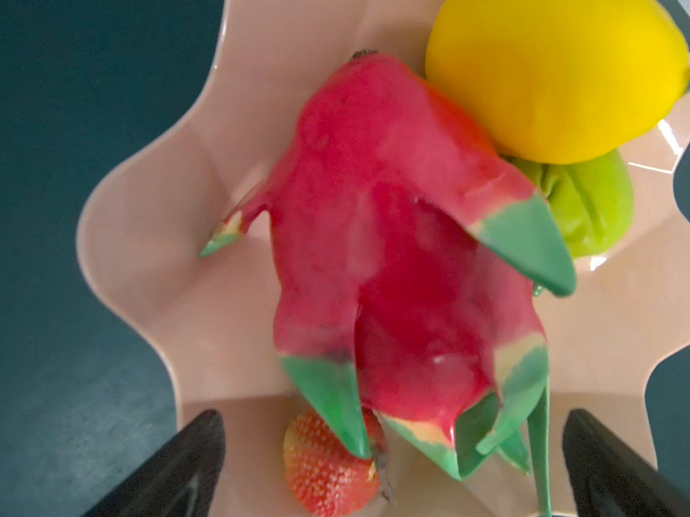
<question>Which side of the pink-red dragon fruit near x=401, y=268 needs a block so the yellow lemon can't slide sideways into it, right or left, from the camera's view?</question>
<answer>right</answer>
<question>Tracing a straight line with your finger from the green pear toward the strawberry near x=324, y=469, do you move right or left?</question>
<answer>left</answer>
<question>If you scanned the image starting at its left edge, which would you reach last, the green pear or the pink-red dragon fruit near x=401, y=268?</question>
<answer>the green pear</answer>
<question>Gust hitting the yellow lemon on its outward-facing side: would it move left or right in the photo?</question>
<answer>left</answer>
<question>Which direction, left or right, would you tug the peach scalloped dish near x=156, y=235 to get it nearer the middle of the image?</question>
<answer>right</answer>
